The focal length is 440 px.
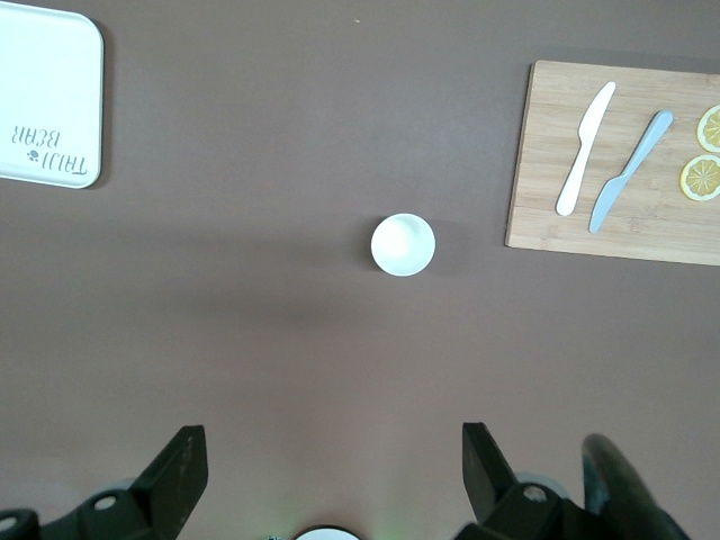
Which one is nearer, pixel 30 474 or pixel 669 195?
pixel 669 195

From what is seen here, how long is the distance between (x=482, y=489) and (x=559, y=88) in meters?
0.56

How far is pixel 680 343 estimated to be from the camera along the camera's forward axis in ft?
2.05

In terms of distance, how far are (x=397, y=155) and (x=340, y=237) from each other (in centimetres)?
13.6

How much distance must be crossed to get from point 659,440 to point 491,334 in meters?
0.31

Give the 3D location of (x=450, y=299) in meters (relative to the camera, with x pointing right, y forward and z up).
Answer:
(0.126, 0.622, -0.040)

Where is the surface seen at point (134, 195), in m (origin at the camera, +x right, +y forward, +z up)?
(-0.317, 0.601, 0.107)

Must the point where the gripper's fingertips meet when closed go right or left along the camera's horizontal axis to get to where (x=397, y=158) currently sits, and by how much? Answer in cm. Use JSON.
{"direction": "right", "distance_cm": 5.8}

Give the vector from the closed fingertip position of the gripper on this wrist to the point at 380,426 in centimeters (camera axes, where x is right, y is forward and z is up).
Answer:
(3.9, 49.9, -17.7)

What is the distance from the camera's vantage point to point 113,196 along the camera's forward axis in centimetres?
60.2

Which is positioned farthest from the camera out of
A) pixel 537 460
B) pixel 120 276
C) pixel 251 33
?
pixel 537 460

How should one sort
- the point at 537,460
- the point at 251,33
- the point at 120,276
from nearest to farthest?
the point at 251,33, the point at 120,276, the point at 537,460

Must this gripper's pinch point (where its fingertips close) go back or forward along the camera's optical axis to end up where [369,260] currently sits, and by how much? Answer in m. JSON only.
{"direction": "forward", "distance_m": 0.449}

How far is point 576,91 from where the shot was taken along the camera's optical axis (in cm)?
54.9

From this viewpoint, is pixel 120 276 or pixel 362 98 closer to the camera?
pixel 362 98

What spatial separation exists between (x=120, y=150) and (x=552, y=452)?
30.26 inches

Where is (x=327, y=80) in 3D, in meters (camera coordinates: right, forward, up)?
(-0.045, 0.567, 0.250)

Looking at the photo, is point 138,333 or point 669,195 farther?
point 138,333

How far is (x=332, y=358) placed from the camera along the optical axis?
25.29 inches

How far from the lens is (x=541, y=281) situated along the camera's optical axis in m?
0.61

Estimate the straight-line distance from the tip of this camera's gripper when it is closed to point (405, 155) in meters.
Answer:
0.48

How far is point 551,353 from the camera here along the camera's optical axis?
0.63m

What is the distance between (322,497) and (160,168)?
554 millimetres

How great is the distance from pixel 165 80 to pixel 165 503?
58.9cm

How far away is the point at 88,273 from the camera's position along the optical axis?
2.051 feet

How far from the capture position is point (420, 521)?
2.278ft

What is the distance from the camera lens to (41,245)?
61.8cm
